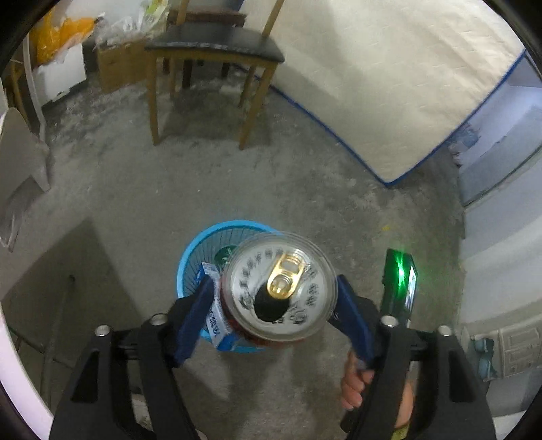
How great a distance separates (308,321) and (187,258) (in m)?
0.317

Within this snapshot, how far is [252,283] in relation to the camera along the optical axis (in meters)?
0.097

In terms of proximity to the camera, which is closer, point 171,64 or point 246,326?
point 246,326

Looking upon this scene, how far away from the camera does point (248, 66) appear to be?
41.38 inches

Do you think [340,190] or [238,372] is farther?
[340,190]

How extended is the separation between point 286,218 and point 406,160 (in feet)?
2.380

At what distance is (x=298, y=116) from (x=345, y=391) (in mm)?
1160

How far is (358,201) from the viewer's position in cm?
88.4

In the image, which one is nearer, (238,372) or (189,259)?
(189,259)

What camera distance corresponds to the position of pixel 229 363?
0.472m

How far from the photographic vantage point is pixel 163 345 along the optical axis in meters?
0.064

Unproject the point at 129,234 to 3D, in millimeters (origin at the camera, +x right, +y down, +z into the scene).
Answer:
(-423, 19, 517)

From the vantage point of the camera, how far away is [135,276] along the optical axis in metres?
0.482

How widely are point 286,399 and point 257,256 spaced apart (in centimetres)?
61.9

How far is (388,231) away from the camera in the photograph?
882mm

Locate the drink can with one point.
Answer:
[279, 291]

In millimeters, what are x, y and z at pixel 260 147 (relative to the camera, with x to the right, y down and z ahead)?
(-43, -333, 814)

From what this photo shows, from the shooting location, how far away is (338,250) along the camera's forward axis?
2.406 feet
